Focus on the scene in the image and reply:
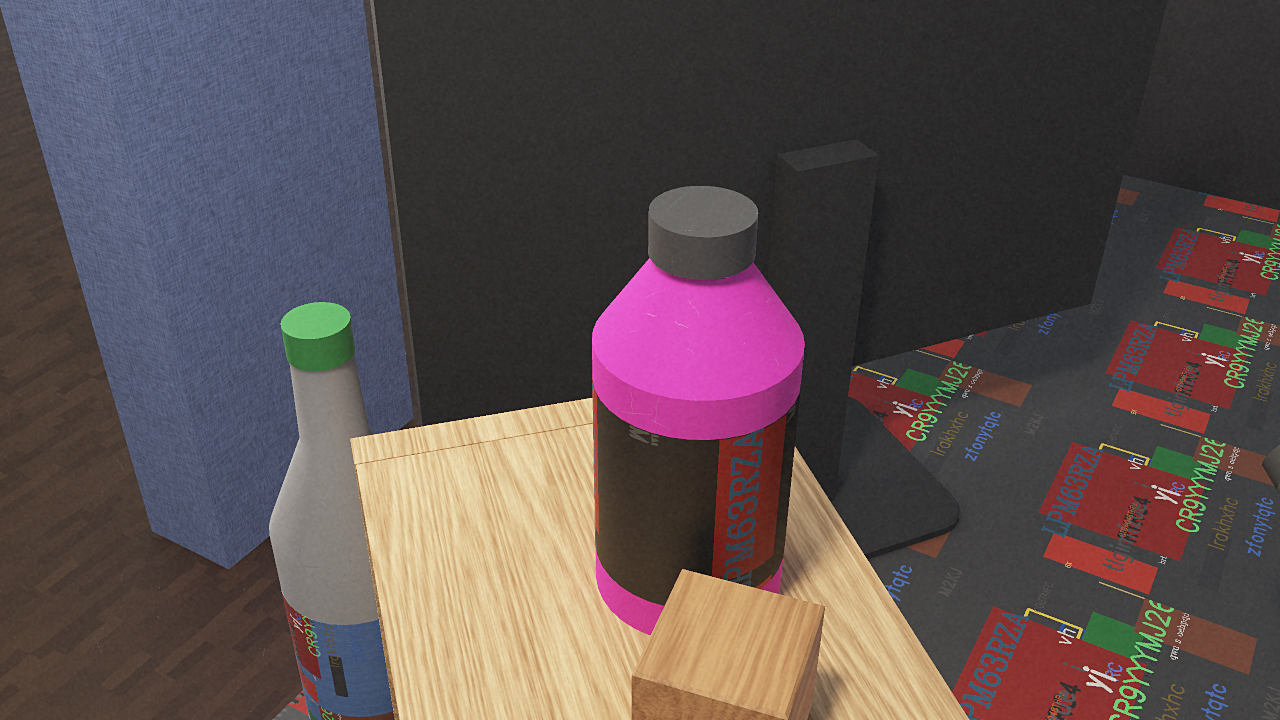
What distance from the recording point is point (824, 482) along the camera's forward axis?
34.50 inches

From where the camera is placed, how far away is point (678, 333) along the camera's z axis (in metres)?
0.338

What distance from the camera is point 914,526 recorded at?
34.21 inches

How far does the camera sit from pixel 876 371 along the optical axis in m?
1.041

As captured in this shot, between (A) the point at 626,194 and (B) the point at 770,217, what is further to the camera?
(B) the point at 770,217

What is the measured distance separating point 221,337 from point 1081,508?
1.352 meters

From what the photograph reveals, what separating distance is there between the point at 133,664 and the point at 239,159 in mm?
773

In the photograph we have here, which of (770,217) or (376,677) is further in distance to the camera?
(770,217)

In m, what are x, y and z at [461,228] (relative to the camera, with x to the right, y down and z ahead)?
(-0.098, -0.072, 0.679)

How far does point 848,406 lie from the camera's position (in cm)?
98.4

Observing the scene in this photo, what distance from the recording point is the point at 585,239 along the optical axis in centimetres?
71.6

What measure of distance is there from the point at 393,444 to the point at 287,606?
189 millimetres

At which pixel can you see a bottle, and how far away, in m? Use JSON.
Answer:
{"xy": [693, 410], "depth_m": 0.340}

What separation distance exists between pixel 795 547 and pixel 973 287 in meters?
0.493

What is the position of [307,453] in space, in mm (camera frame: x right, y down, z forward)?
(-153, 43, 573)

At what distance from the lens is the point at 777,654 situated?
333 mm

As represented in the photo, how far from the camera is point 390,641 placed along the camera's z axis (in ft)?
1.284

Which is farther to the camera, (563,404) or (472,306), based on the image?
(472,306)
